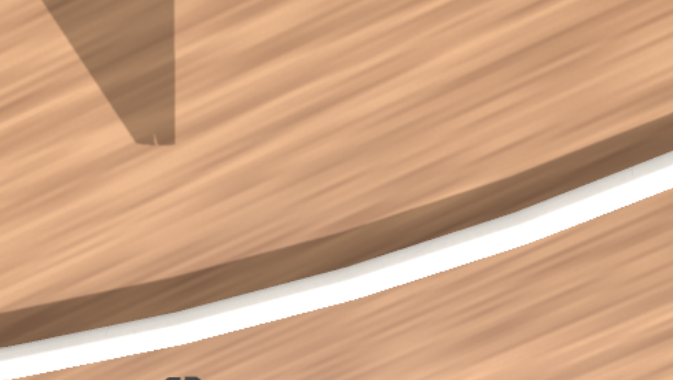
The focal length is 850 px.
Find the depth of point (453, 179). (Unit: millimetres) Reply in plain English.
From where the picture was taken, point (453, 179) is about 164 millimetres away.
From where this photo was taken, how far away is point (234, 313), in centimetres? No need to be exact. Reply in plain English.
Point (234, 313) lies at roughly 16 centimetres from the camera.
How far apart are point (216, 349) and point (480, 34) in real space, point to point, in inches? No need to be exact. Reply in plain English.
distance from point (216, 349) to point (480, 34) is roughly 3 inches
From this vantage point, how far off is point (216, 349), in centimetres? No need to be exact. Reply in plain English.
Relative to the camera, point (216, 349) sits at a depth of 17 centimetres.
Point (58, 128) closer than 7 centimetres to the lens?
no
